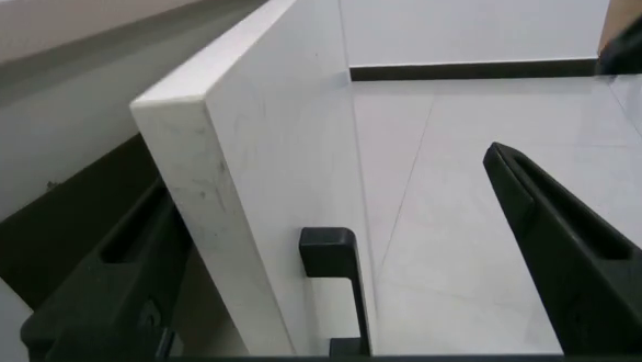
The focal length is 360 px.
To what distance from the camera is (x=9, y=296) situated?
0.533ft

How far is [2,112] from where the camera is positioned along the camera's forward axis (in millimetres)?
153

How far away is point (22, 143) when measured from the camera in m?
0.16

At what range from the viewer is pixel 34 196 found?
0.559 ft

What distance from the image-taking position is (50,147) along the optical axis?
0.17 meters
